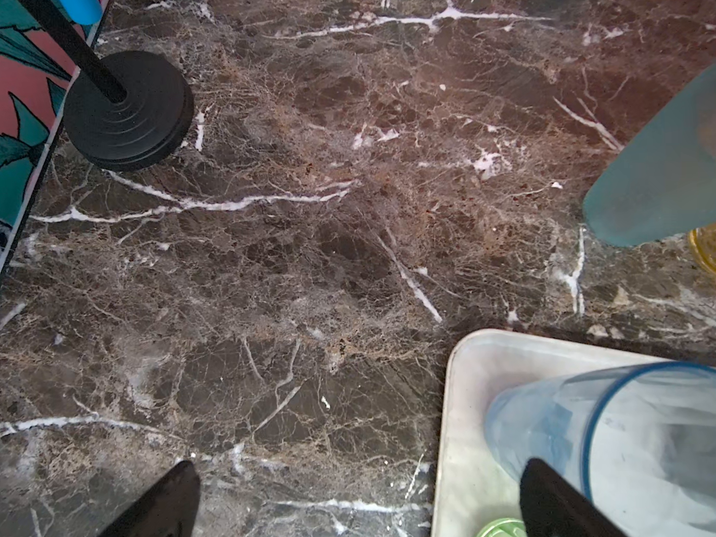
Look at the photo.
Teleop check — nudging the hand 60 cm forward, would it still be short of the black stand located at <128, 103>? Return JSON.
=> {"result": false}
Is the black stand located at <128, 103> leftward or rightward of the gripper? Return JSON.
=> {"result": "left"}
